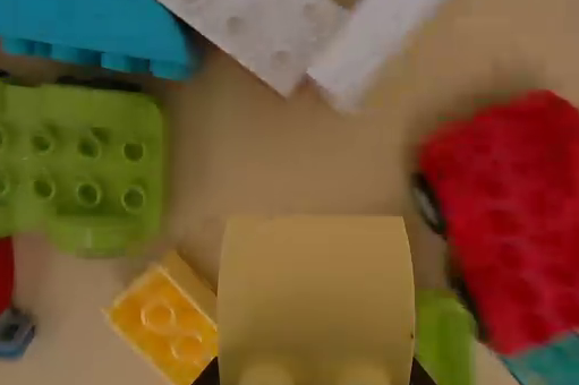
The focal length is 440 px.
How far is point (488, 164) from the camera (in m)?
0.15
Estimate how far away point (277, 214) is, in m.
0.17
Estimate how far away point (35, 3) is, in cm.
12.6
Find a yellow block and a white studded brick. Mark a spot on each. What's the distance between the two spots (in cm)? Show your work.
Yellow block: pixel (315, 285), depth ≈ 7.5 cm
White studded brick: pixel (237, 7), depth ≈ 12.4 cm
Offset in the image plane ≈ 7.4 cm
Depth offset = 12.4 - 7.5 = 4.9 cm
Straight-line distance = √(offset in the image plane² + depth offset²) = √(7.4² + 4.9²) = 8.9 cm
